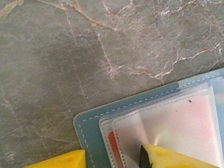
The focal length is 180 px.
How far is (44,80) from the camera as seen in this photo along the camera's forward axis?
0.278ft

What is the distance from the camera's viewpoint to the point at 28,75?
0.272 feet

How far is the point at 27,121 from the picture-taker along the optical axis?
8.6 centimetres

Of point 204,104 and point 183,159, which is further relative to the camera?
point 204,104

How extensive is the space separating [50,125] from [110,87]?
35 millimetres

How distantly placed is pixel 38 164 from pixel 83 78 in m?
0.04

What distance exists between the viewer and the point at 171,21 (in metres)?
0.09

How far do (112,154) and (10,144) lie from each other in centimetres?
5.0

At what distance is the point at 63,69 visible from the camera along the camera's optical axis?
0.09m

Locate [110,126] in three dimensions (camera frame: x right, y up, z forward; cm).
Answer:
(-0.1, -2.1, 9.2)

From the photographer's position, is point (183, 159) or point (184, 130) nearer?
point (183, 159)

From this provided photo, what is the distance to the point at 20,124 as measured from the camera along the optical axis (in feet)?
0.28

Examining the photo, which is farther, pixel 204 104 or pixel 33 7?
pixel 204 104

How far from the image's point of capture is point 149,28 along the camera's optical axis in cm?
9.2

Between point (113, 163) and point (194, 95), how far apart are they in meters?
0.06

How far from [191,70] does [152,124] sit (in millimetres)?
38

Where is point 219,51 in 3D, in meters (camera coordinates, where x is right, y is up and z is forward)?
(0.061, 0.019, 0.103)

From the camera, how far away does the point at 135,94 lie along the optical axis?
0.10 metres

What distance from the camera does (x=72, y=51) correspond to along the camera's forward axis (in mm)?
86

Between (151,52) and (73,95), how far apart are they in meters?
0.04

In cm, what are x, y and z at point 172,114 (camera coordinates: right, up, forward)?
(3.2, -1.6, 9.7)
